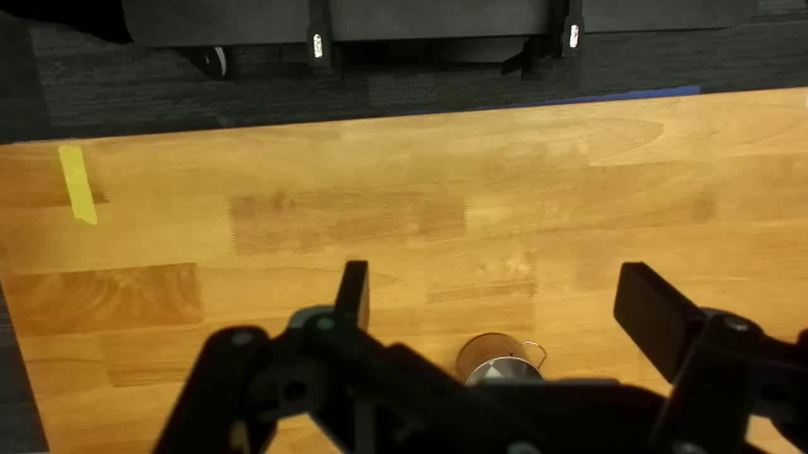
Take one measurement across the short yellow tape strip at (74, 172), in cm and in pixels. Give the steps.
True size ≈ 8.8 cm
Edge pixels: (68, 145), (87, 222)
Size in the image = √((87 - 68)² + (222 - 145)²) = 79 px
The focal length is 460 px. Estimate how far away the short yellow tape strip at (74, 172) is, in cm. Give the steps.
Distance = focal length × true size / size in the image = 460 × 8.8 / 79 = 51.2 cm
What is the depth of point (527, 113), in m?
0.509
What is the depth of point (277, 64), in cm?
125.1
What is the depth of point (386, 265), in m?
0.548
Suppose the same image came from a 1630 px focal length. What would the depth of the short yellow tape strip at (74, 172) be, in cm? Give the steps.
Distance = focal length × true size / size in the image = 1630 × 8.8 / 79 = 181.6 cm
